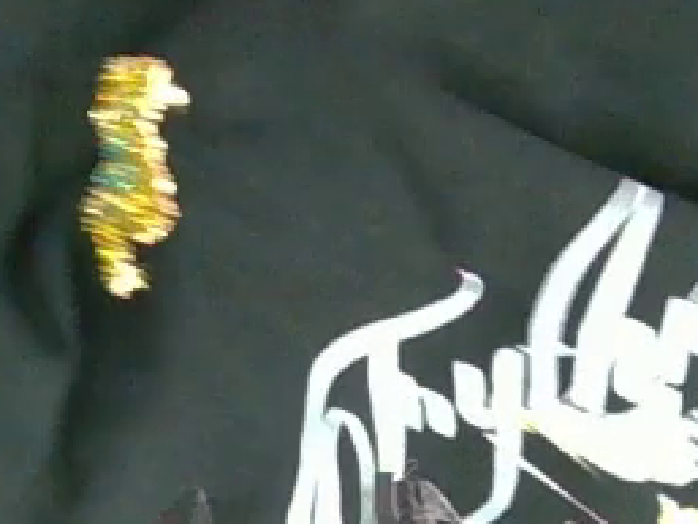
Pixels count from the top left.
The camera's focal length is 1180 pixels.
how far apart the surface at (617, 139) and the surface at (368, 52)
A) 3.5 centimetres
B) 5.2 centimetres
C) 7.8 centimetres
D) 11.8 centimetres
B
Measure the straight-line distance from the surface at (541, 359) to the surface at (672, 500).
A) 4.6 centimetres
B) 2.8 centimetres
A
Length of the straight line joining the surface at (414, 128) and the surface at (446, 305)?
A) 2.2 centimetres
B) 1.1 centimetres
C) 4.1 centimetres
D) 7.9 centimetres
C
please estimate depth for the surface at (672, 500)
A) 12.8 centimetres
B) 24.4 centimetres
B
So how far away from us is the surface at (446, 305) in this picture?
A) 22.9 centimetres
B) 14.2 centimetres
A
Can you tell how far the surface at (368, 52) is from the camera?
A) 10.2 centimetres
B) 19.9 centimetres
C) 5.2 centimetres
B
How far is the surface at (414, 128) from where the picture was taken?
A) 13.6 centimetres
B) 20.3 centimetres
B
